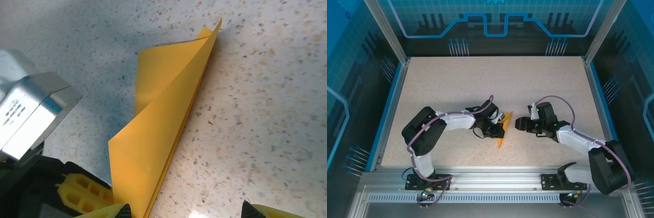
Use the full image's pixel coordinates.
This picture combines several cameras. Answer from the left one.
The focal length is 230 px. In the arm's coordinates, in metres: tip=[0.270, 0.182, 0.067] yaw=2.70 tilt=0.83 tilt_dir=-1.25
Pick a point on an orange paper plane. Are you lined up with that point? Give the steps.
Orange paper plane: at (153, 141)
Spot straight below the gripper: (244, 194)
Gap right in the picture ≈ -0.044 m
Gap up in the picture ≈ 0.034 m
Picture right, in the arm's axes = (cos(yaw), sin(yaw)) = (cos(2.70), sin(2.70)) = (-0.904, 0.427)
Picture up, in the arm's axes = (-sin(yaw), cos(yaw)) = (-0.427, -0.904)
Move = gap right * picture right + gap up * picture up = -0.044 * (-0.904, 0.427) + 0.034 * (-0.427, -0.904) = (0.025, -0.050) m
Target = tip + move = (0.270, 0.182) + (0.025, -0.050) = (0.295, 0.132) m
Distance to move = sqrt(0.025^2 + (-0.050)^2) = 0.056 m
Lined up (within 0.02 m)? 0.056 >= 0.02, so no
